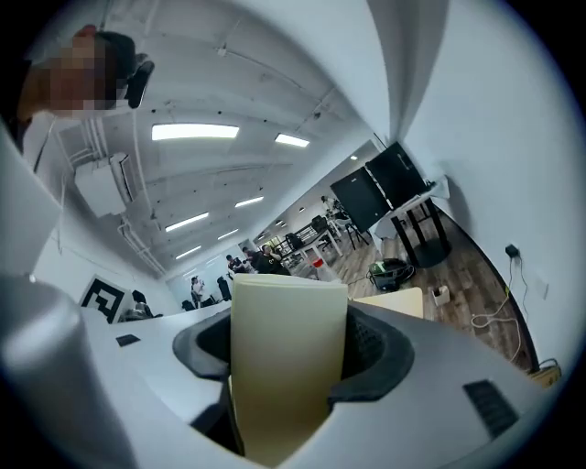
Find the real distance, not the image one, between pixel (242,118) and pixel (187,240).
524 centimetres

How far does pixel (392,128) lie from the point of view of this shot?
125 centimetres

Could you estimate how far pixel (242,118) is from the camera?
213 centimetres

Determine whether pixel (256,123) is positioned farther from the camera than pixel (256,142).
nope

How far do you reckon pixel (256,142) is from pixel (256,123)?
58 centimetres

